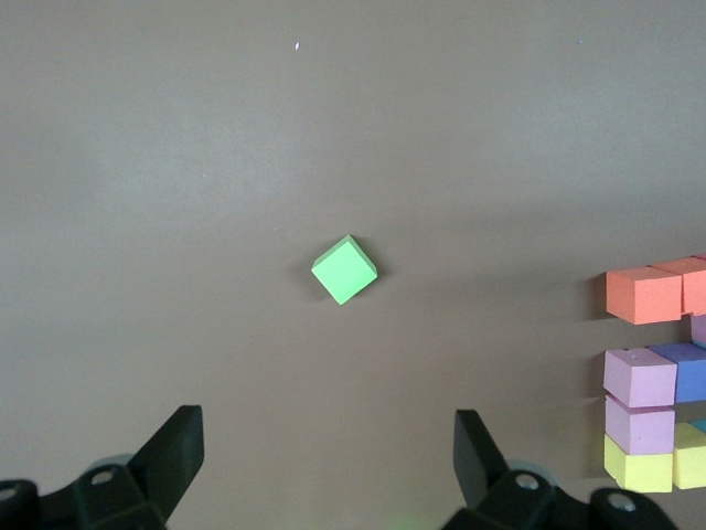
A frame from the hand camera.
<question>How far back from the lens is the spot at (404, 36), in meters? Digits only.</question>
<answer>0.540</answer>
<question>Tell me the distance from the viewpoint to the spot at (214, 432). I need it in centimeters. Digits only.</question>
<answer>65.0</answer>
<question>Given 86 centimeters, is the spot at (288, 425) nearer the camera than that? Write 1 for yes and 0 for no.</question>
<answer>1</answer>
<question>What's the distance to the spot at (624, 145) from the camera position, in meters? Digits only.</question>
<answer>0.564</answer>
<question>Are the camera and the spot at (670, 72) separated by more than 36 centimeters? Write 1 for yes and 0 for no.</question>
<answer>1</answer>
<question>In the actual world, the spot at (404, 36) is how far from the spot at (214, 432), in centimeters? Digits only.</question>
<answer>62.0</answer>
